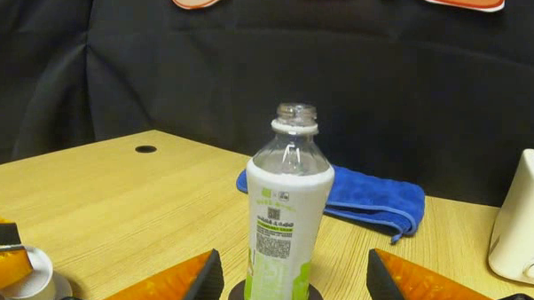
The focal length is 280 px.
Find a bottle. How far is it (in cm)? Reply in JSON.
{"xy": [291, 174], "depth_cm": 15.5}
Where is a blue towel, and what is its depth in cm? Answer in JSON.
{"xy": [373, 201], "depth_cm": 37.0}
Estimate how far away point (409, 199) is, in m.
0.387
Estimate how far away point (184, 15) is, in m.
0.558
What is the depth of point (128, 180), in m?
0.430
